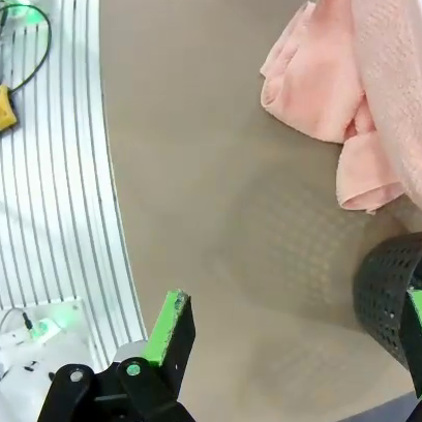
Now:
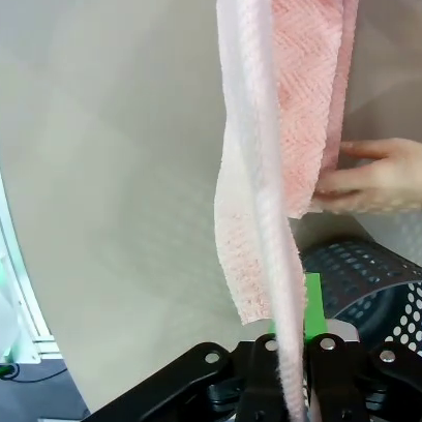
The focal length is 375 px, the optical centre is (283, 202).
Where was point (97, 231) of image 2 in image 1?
[210, 247]
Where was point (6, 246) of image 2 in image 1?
[87, 288]
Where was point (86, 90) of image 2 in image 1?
[202, 131]
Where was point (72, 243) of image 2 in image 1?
[186, 260]
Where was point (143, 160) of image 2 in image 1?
[250, 187]
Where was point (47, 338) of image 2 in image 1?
hidden
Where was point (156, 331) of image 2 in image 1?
[257, 341]
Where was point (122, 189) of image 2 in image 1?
[233, 211]
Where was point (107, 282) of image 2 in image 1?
[215, 295]
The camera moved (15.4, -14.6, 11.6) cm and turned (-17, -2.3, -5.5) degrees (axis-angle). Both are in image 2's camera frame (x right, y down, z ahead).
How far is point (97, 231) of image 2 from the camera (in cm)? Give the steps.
Match in image 1: (210, 247)
Lens distortion: too large to triangulate
Estimated depth ≈ 44.7 cm
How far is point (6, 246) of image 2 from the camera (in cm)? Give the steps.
Match in image 1: (87, 288)
Lens distortion: too large to triangulate
Estimated depth ≈ 55.5 cm
